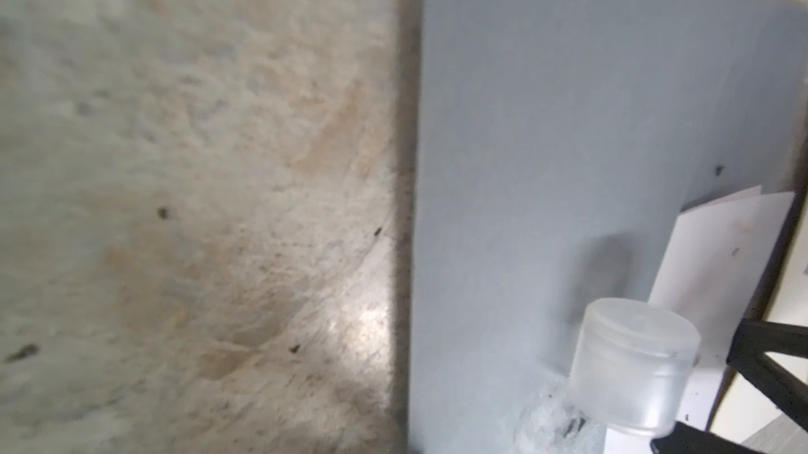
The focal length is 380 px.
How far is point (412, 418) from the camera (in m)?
0.093
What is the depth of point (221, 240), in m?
0.062
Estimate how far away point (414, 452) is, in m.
0.097
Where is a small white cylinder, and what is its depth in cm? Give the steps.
Pixel: (636, 350)
Endpoints: (615, 429), (648, 304)
Size in the image = sqrt((648 - 615)^2 + (429 - 304)^2) = 129 px
Real size: about 3.1 cm
Depth = focal length * real size / size in the image = 380 * 3.1 / 129 = 9.1 cm
